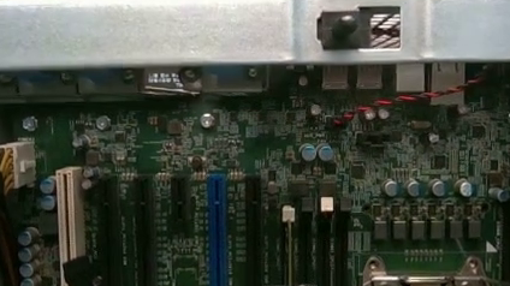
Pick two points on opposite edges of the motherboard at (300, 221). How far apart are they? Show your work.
Real size ≈ 27.4 cm
Endpoints: (18, 238), (503, 209)
Apparent size = sqrt((503 - 18)^2 + (238 - 209)^2) = 486 px
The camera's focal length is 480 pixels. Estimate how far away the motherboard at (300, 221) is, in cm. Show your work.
Depth = focal length * real size / apparent size = 480 * 27.4 / 486 = 27.1 cm
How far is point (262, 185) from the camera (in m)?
0.267
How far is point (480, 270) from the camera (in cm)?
26.7
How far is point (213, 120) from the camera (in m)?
0.265
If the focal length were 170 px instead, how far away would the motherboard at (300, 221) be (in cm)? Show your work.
Depth = focal length * real size / apparent size = 170 * 27.4 / 486 = 9.6 cm
